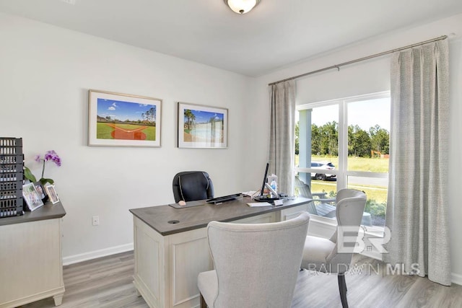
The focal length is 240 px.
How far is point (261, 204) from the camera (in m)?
2.299
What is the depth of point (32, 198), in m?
2.069
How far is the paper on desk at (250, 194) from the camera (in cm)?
271.6
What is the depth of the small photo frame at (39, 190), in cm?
231.6
